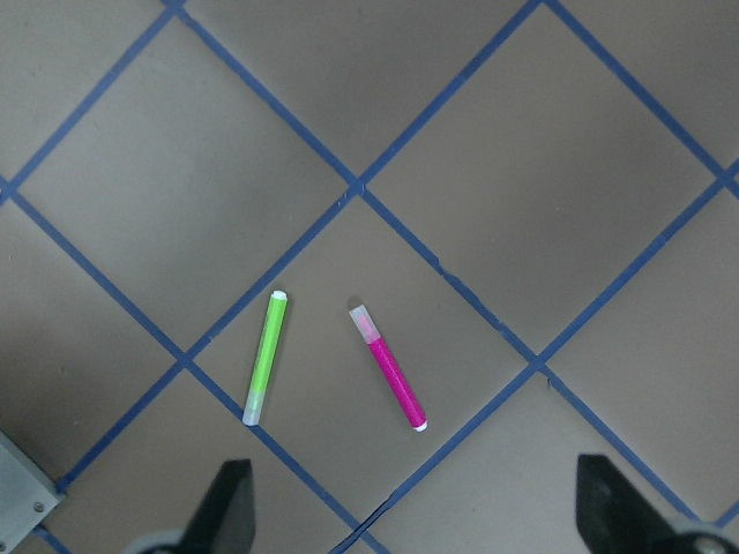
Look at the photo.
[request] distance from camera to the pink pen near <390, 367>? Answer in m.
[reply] About 0.508 m.
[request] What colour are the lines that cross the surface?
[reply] The lines are dark blue.
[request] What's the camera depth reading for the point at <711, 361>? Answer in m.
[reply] Depth: 0.502 m.
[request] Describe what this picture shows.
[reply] A green marker and a pink marker lie on a greyish surface crossed by a grid of blue lines, with dark gripper fingers at the bottom edge and a silver metal piece in the lower left corner.
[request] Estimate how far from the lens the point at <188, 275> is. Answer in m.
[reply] It's 0.521 m away.
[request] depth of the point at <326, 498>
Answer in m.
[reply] Close to 0.534 m.
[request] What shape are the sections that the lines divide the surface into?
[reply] The sections are roughly square.
